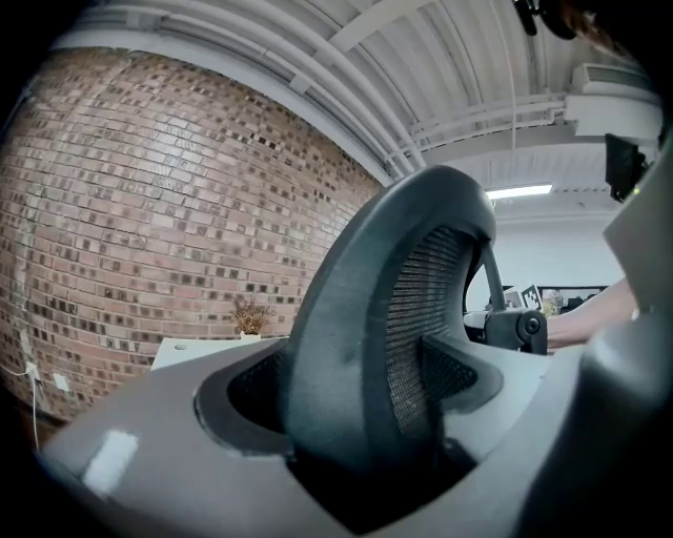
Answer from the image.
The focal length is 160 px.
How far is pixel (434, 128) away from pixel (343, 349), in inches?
111.4 in.
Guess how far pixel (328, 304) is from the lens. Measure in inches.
2.8 in.
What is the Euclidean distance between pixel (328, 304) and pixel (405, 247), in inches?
2.0 in.
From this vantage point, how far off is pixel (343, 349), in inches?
2.8 in.
